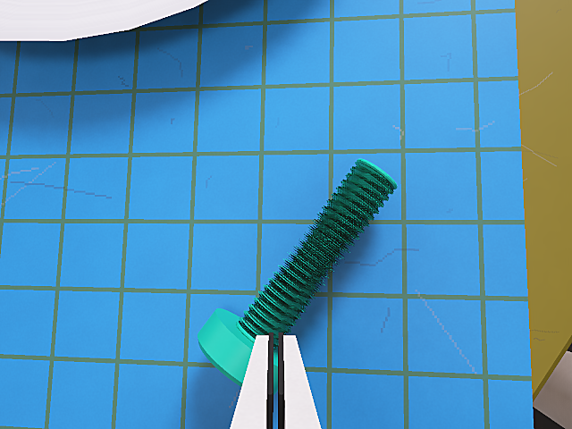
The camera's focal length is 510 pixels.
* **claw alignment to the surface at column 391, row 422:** Right 3.7cm, down 5.4cm.
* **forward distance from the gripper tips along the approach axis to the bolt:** 4.9cm.
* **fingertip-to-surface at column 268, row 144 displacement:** Left 0.3cm, up 2.6cm, forward 9.0cm.
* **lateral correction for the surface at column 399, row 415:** Right.
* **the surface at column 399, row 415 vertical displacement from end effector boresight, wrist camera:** Down 5.2cm.
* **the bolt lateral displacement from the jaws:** Right 0.7cm.
